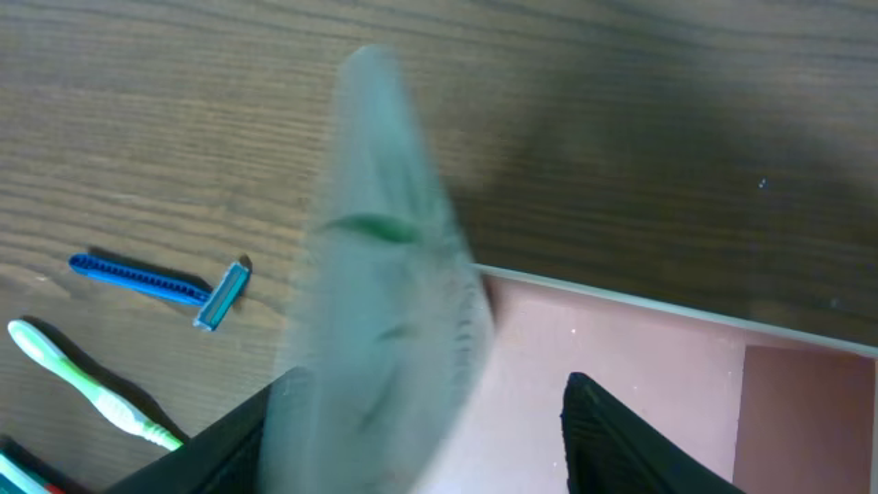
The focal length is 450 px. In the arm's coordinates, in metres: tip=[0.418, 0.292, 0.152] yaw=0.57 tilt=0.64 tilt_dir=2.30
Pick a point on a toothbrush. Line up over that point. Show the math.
Toothbrush: pixel (114, 406)
Going straight down, the gripper lands at: (469, 365)
Offset right in the picture ≈ -0.204 m
Offset up in the picture ≈ -0.026 m
Picture right, in the arm's axes = (cos(yaw), sin(yaw)) = (cos(0.57), sin(0.57)) = (0.842, 0.540)
Picture up, in the arm's axes = (-sin(yaw), cos(yaw)) = (-0.540, 0.842)
Move = offset right * picture right + offset up * picture up = -0.204 * (0.842, 0.540) + (-0.026) * (-0.540, 0.842) = (-0.158, -0.132) m
Target = tip + move = (0.418, 0.292) + (-0.158, -0.132) = (0.260, 0.160) m
Distance to move = sqrt((-0.158)^2 + (-0.132)^2) = 0.206 m
Already lined up (within 0.02 m)? 0.206 >= 0.02, so no
